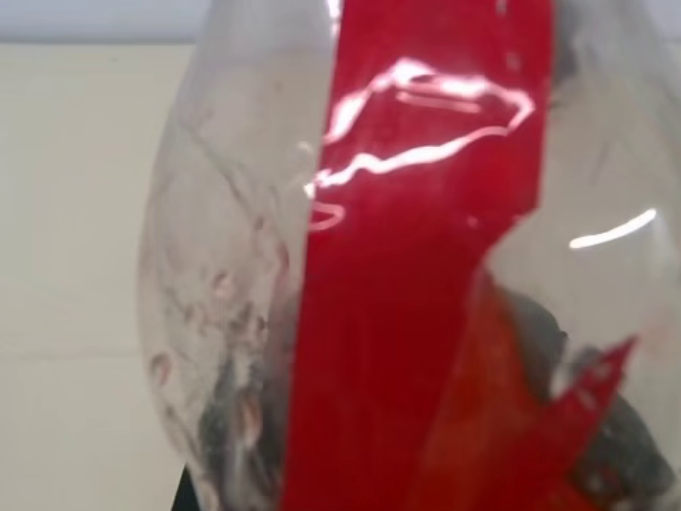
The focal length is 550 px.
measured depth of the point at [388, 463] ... 2.5 inches.
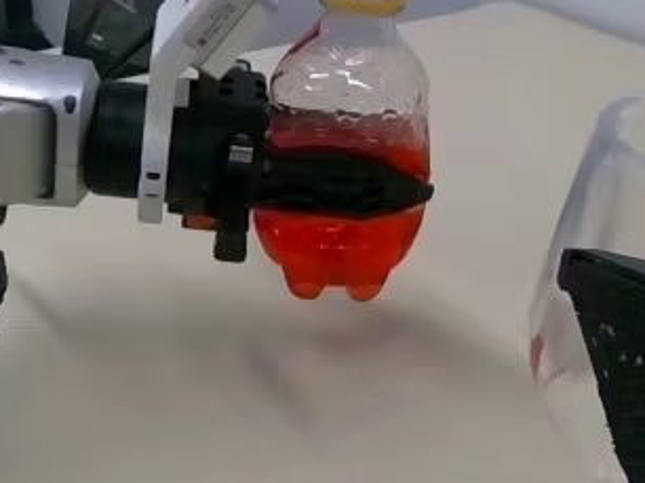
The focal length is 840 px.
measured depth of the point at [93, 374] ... 13.9 inches.
